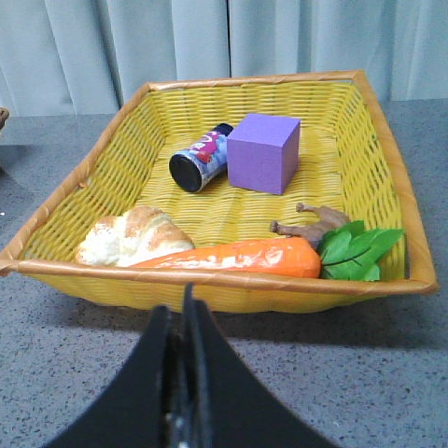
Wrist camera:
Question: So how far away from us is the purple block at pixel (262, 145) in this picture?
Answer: 17.8 in

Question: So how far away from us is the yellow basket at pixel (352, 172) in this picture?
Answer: 18.0 in

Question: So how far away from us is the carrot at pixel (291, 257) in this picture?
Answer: 11.8 in

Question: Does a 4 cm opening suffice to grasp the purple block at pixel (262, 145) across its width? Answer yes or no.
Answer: no

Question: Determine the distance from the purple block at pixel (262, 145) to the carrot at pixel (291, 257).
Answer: 7.1 in

